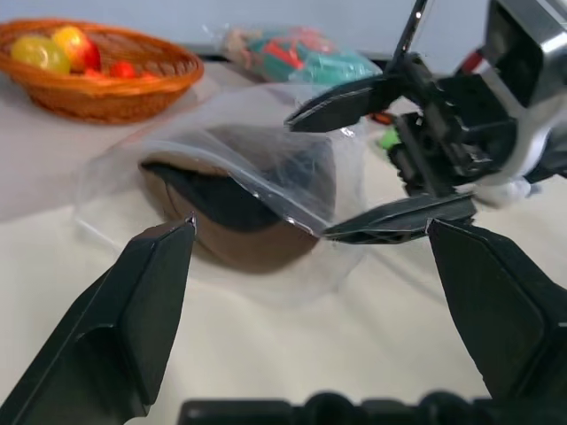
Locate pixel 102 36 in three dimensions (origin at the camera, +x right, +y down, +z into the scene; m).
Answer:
(-0.290, -0.289, 0.553)

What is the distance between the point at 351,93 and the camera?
0.183 metres

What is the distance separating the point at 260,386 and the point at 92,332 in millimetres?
201

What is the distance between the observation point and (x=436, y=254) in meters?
0.103

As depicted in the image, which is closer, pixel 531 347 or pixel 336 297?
pixel 531 347

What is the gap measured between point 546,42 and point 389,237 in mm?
97

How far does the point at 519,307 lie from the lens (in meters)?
0.065

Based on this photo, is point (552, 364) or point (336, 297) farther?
point (336, 297)

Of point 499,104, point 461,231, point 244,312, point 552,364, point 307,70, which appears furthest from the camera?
point 307,70

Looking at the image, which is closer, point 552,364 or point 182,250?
point 552,364

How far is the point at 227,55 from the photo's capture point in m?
0.710

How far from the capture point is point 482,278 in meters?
0.077

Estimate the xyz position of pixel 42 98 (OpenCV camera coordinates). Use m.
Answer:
(-0.293, -0.143, 0.418)

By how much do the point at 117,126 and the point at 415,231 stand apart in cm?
42.0

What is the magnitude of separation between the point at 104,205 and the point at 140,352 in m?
0.301

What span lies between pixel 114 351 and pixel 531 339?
7.5cm

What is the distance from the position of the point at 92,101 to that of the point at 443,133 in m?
0.391

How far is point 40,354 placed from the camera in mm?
56

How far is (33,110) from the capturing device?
1.436 feet

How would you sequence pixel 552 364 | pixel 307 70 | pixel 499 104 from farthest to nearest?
pixel 307 70, pixel 499 104, pixel 552 364

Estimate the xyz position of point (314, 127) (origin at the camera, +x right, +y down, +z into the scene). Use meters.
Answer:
(0.018, -0.051, 0.199)

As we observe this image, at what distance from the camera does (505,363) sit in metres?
0.069

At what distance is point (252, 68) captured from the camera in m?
0.678
